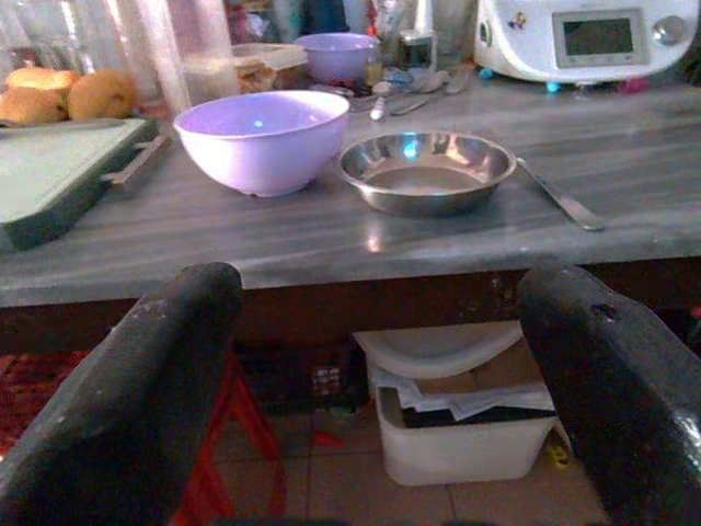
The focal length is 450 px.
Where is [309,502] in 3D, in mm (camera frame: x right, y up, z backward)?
(-94, -479, -859)

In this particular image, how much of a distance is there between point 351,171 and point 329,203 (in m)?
0.031

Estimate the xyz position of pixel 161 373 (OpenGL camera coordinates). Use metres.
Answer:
(-0.028, -0.017, -0.064)

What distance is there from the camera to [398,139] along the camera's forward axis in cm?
39.1

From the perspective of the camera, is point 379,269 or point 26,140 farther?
point 26,140

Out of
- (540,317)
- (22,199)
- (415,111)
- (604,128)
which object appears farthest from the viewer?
(415,111)

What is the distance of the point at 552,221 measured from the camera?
0.311m

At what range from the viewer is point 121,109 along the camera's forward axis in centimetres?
59.6

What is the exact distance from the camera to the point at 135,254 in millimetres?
303

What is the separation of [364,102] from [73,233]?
0.416 metres

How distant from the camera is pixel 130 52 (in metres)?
0.591

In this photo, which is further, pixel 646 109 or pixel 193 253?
pixel 646 109

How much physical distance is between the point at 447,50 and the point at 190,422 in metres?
0.879

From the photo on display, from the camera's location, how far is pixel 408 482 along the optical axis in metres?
0.869

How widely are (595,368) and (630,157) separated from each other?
0.408m

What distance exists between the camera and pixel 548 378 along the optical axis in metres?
0.091

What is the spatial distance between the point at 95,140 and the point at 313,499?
74.2 cm

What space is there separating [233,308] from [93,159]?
402 millimetres

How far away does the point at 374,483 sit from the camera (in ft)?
2.898

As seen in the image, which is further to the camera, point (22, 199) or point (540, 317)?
point (22, 199)

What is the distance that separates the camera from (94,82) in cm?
57.5

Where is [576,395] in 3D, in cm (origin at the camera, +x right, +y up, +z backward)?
(3.9, -2.4, -7.8)

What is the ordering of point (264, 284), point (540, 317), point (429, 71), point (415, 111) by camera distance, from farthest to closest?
point (429, 71), point (415, 111), point (264, 284), point (540, 317)
